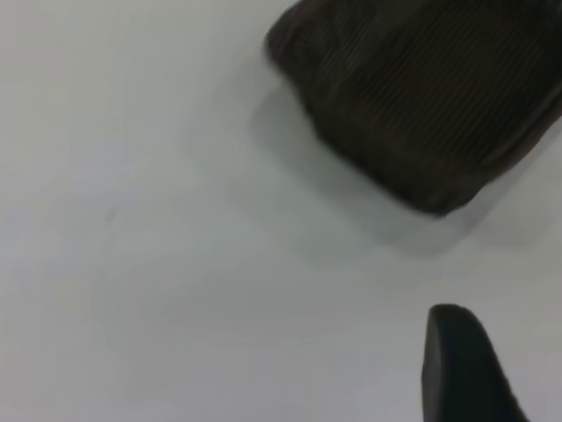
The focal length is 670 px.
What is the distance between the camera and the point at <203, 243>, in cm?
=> 49.5 centimetres.
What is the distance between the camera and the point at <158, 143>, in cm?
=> 54.0 centimetres.
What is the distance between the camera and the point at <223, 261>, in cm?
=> 48.8 centimetres.
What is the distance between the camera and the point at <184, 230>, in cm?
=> 50.0 centimetres.
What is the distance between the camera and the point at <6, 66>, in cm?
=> 57.5 centimetres.
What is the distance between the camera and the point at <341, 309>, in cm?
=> 47.1 centimetres.
